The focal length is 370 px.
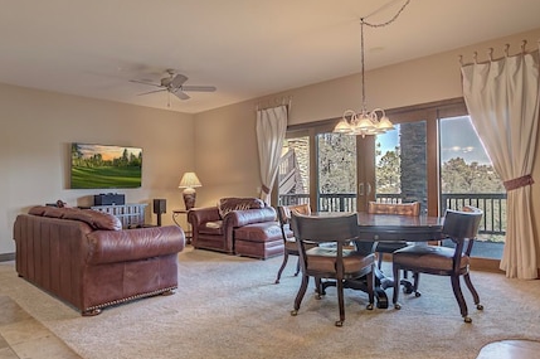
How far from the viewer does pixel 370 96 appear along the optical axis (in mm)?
5822

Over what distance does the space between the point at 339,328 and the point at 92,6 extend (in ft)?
11.6

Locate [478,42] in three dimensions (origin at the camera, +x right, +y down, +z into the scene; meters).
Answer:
(2.51, -1.69, 4.93)

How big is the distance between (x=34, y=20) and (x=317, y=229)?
11.1 ft

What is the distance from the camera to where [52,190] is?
19.4 ft

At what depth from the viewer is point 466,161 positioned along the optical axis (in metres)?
5.27

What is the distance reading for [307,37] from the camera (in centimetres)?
436

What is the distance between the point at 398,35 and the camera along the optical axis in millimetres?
4497

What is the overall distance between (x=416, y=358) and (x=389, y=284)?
138 centimetres

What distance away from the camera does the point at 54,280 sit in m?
3.48

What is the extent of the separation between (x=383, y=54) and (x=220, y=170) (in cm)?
400

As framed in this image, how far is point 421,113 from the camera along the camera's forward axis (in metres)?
5.46

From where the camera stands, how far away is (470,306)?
3.59 metres

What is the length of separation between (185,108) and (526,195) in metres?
5.98

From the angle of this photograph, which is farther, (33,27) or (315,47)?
(315,47)

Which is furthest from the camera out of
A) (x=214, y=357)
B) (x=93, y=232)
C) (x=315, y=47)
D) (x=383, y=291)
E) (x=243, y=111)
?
(x=243, y=111)

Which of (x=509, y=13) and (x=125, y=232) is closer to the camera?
(x=125, y=232)

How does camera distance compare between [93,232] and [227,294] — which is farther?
[227,294]

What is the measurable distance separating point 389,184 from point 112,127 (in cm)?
502

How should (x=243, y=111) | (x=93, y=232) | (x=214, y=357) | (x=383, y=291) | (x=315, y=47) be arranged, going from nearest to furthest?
(x=214, y=357) → (x=93, y=232) → (x=383, y=291) → (x=315, y=47) → (x=243, y=111)

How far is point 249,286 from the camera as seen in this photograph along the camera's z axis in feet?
13.4

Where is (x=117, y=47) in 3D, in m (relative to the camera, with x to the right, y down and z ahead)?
(-1.85, -1.60, 4.24)

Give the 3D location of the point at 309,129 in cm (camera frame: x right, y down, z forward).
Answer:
(64, -88, 661)
